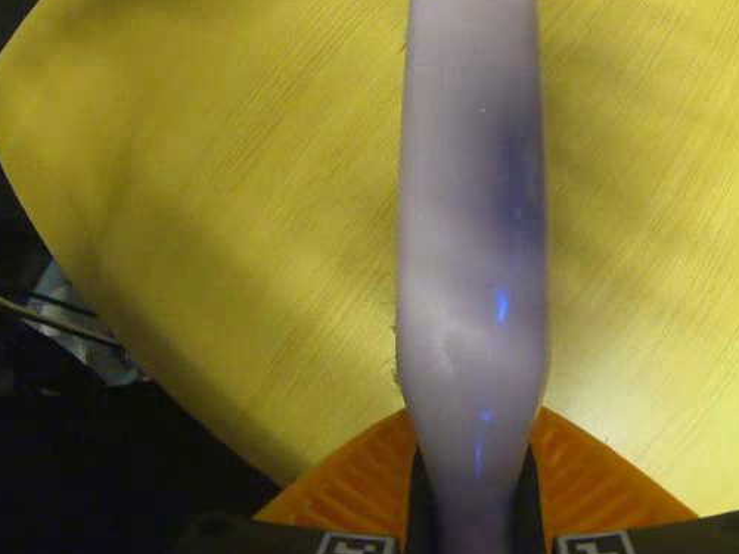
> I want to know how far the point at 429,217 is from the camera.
Its depth is about 4.0 in.
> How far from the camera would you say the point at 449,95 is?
Roughly 4.0 in.
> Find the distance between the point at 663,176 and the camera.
8.4 in or so.
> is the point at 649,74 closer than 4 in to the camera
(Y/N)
N
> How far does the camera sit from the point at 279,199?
Approximately 10.2 in.
